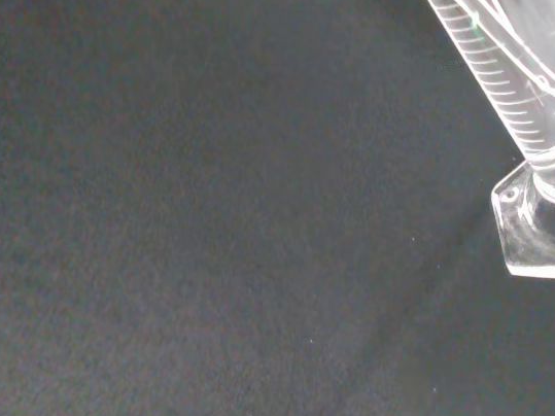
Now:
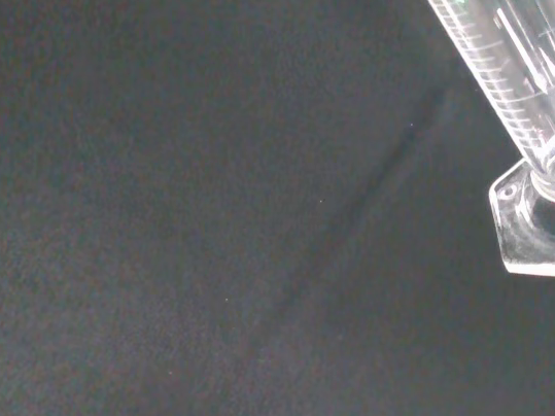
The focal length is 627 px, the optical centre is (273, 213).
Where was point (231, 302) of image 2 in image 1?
[315, 344]
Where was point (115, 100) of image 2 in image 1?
[202, 131]
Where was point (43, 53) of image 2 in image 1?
[134, 84]
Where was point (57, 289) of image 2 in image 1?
[139, 322]
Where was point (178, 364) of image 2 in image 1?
[259, 408]
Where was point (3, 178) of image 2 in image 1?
[91, 208]
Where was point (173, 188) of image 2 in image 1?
[257, 221]
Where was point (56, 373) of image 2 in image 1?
[135, 410]
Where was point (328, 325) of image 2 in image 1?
[422, 376]
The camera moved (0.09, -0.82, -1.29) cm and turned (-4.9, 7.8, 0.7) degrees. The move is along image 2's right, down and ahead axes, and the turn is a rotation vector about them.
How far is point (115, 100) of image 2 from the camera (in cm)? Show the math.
In image 1: (202, 131)
Lens distortion: small
With the camera's turn undone = (202, 131) rotated by (4.9, -7.8, -0.7) degrees = (110, 74)
Disparity in y = 74 - 100 = -26 px
Pixels from centre = 74 - 213 = -139 px
Depth = (focal length · move down - pixels from centre · move ahead) / disparity = (627 · (-0.82) - (-139) · (-1.29)) / (-26) = (-514.14 - 179.31) / (-26) = -693.45 / (-26) = 26.7 cm
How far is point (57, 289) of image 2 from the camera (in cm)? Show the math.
In image 1: (139, 322)
Lens distortion: small
With the camera's turn undone = (139, 322) rotated by (4.9, -7.8, -0.7) degrees = (50, 273)
Disparity in y = 273 - 289 = -16 px
Pixels from centre = 273 - 213 = 60 px
Depth = (focal length · move down - pixels from centre · move ahead) / disparity = (627 · (-0.82) - 60 · (-1.29)) / (-16) = (-514.14 - (-77.4)) / (-16) = -436.74 / (-16) = 27.3 cm
